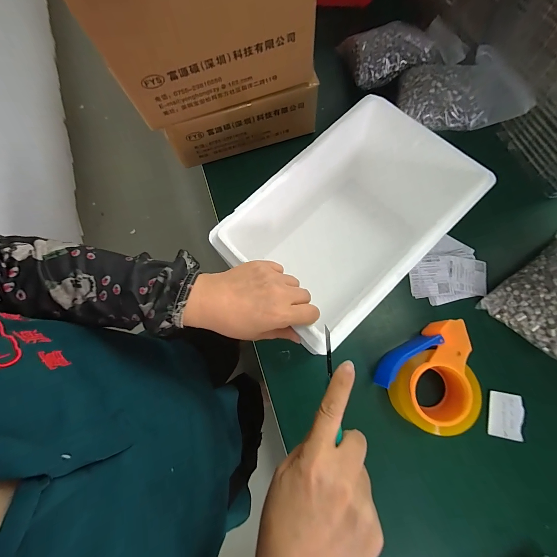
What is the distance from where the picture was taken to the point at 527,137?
0.49 meters

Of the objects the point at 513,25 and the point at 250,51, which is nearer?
the point at 250,51

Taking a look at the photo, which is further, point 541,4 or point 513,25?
point 513,25

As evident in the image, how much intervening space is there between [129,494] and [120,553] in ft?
0.09

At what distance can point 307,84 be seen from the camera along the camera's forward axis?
1.426ft

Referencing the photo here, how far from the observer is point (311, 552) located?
0.17 metres

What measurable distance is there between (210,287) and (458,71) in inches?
23.29

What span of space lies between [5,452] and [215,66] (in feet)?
1.42

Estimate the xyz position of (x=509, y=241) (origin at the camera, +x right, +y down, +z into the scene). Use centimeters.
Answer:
(38.8, -6.2, 46.1)

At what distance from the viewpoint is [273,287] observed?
26.0 centimetres

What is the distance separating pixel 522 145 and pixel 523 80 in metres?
0.10

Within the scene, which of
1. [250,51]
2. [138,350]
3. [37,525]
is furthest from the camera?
[250,51]

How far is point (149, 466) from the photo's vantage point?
0.653ft

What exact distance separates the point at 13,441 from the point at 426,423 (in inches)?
15.98

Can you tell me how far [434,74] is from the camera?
491 mm

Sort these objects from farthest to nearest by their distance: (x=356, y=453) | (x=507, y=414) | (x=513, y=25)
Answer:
(x=513, y=25) → (x=507, y=414) → (x=356, y=453)

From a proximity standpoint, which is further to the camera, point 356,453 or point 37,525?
point 356,453

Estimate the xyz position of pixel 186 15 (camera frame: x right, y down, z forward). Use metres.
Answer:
(-0.108, -0.310, 0.323)

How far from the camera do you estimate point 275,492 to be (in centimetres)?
18.9

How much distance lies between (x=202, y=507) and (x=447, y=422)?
12.05 inches

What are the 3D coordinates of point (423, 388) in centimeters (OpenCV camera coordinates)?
(21.6, 16.4, 40.9)

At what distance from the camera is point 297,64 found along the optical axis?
395 millimetres

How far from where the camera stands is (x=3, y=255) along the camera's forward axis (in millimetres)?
220
